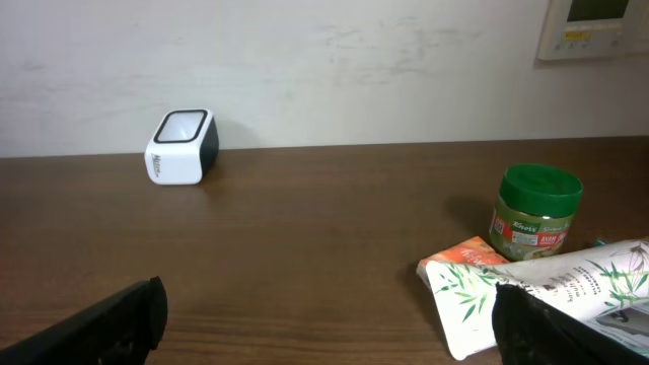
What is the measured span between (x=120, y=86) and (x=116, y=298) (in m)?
0.631

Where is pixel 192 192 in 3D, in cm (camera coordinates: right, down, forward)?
(-19.6, 1.7, 49.9)

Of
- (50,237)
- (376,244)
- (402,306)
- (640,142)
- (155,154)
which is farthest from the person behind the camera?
(640,142)

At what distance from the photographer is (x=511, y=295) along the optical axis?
85 millimetres

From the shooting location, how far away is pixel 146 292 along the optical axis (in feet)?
0.296

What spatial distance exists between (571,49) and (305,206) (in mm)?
474

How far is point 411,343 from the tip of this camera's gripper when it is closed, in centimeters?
20.7

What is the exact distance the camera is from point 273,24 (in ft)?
1.716

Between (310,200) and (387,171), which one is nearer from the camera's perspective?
(310,200)

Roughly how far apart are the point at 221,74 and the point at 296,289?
1.344 ft

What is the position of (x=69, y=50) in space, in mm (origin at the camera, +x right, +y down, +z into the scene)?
(-437, -227, 565)

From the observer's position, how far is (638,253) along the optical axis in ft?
0.841

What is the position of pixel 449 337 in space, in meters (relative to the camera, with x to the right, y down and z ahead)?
(0.097, 0.119, 0.249)

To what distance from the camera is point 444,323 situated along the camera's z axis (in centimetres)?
25.2

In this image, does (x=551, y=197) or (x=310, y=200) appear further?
(x=310, y=200)

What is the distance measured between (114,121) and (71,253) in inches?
12.77

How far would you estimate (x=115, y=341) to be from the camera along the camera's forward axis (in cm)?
7.7

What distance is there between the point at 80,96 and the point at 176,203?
0.329 m

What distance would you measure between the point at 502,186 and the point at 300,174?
29.7cm

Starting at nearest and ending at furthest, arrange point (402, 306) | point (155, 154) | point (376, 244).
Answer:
point (402, 306) → point (376, 244) → point (155, 154)

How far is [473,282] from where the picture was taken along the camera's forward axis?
0.262 meters

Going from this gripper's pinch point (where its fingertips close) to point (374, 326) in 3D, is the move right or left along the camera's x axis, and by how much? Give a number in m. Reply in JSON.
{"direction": "right", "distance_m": 0.045}

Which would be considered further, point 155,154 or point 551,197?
point 155,154

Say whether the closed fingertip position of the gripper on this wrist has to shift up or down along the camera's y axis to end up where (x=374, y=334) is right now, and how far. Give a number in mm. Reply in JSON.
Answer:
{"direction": "down", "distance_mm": 92}

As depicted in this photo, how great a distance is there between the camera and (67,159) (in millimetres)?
641

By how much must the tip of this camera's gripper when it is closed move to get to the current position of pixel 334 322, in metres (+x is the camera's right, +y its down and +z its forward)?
(0.011, 0.088, 0.190)

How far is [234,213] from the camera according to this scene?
44.2 cm
